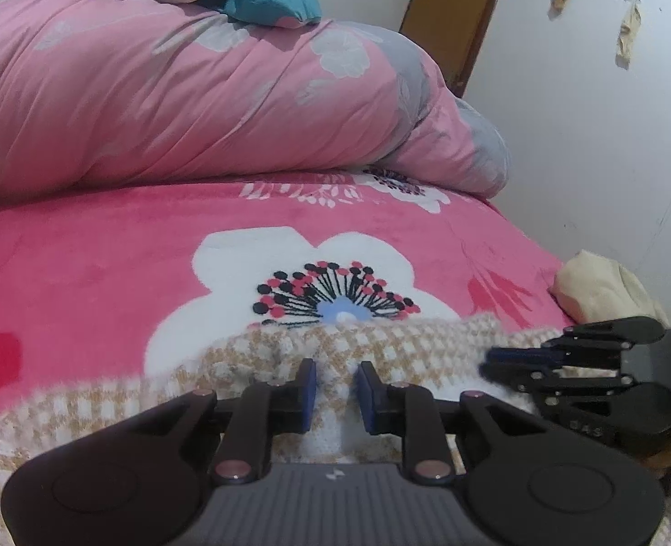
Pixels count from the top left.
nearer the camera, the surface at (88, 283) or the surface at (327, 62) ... The surface at (88, 283).
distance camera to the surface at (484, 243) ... 470 mm.
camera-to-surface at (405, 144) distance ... 563 mm.
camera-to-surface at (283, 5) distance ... 280 mm.
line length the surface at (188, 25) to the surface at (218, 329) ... 290 mm.
